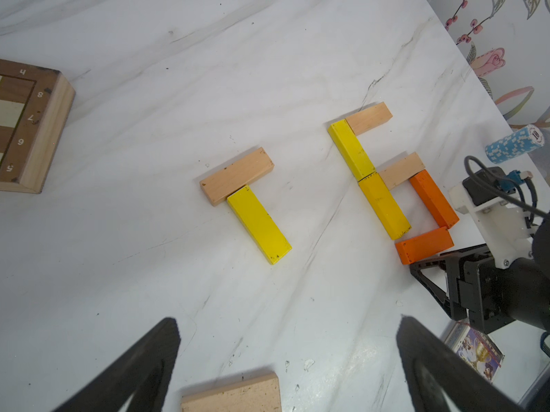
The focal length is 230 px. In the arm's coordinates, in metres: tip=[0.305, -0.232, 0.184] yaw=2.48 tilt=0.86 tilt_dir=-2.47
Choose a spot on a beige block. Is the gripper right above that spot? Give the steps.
Beige block: at (230, 395)
Spot straight below the gripper: (246, 308)
Offset right in the picture ≈ -0.011 m
Offset up in the picture ≈ -0.068 m
Picture right, in the arm's axes = (cos(yaw), sin(yaw)) = (cos(2.48), sin(2.48)) = (-0.789, 0.614)
Picture up, in the arm's axes = (-sin(yaw), cos(yaw)) = (-0.614, -0.789)
Move = offset right × picture right + offset up × picture up = -0.011 × (-0.789, 0.614) + (-0.068) × (-0.614, -0.789) = (0.050, 0.047) m
New position = tip + move = (0.305, -0.232) + (0.050, 0.047) = (0.355, -0.185) m
Length of the move = √(0.050² + 0.047²) = 0.069 m
Lined up (within 0.02 m)? 0.069 ≥ 0.02, so no
